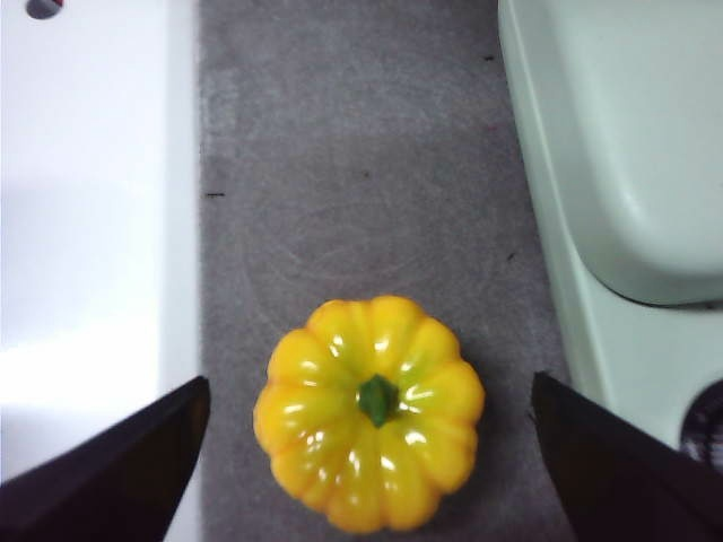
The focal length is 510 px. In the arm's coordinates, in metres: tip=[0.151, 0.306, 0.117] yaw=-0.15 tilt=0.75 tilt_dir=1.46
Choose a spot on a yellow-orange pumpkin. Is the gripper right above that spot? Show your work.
Yellow-orange pumpkin: at (369, 412)
Spot straight below the gripper: (376, 410)
Error right in the picture: about -0.002 m
Error up in the picture: about 0.000 m
Picture right, in the arm's axes = (cos(yaw), sin(yaw)) = (cos(-0.15), sin(-0.15)) = (0.989, -0.149)
Picture up, in the arm's axes = (-sin(yaw), cos(yaw)) = (0.149, 0.989)
Move = error right * picture right + error up * picture up = -0.002 * (0.989, -0.149) + 0.000 * (0.149, 0.989) = (-0.002, 0.000) m
New position = tip + move = (0.151, 0.306) + (-0.002, 0.000) = (0.149, 0.306) m
Length of the move = sqrt((-0.002)^2 + 0.000^2) = 0.002 m
Lined up (within 0.02 m)? 0.002 < 0.02, so yes
